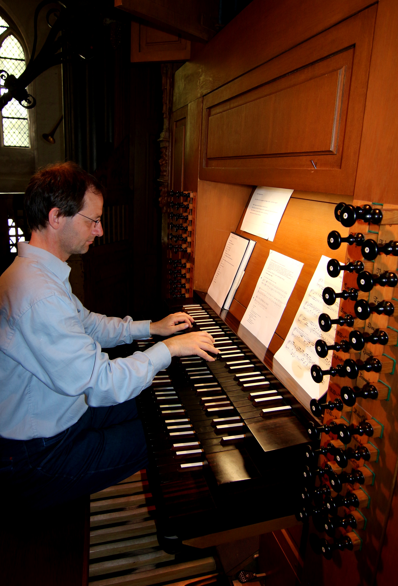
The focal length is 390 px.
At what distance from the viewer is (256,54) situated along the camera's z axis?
1649 mm

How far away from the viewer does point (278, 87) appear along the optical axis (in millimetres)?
1511

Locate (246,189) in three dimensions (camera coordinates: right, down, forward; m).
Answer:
(0.30, -0.64, 2.43)

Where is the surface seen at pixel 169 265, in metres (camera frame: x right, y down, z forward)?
(-0.25, -0.23, 3.22)

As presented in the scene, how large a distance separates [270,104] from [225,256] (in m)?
0.99

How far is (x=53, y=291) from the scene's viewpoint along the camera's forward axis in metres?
1.36

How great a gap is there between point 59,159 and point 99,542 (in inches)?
232

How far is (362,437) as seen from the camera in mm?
1062

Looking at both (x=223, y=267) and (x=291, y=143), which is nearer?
(x=291, y=143)

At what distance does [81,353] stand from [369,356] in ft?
3.06

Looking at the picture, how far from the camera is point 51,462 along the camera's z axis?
4.73ft

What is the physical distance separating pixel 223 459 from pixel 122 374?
1.60 ft

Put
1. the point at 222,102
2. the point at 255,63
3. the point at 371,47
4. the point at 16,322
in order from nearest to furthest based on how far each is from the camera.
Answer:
the point at 371,47 < the point at 16,322 < the point at 255,63 < the point at 222,102

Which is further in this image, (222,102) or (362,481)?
(222,102)

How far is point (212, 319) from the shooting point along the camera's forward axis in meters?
2.16

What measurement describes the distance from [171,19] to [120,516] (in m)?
2.87

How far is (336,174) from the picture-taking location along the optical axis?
44.9 inches

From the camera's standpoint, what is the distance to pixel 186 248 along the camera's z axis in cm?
280

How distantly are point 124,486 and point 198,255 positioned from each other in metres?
1.50

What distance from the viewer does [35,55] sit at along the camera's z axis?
5.82 m

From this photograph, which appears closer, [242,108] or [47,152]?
[242,108]

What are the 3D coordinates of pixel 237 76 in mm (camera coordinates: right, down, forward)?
(185, -1041, 1892)

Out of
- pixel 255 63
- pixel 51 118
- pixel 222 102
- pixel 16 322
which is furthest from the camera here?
pixel 51 118
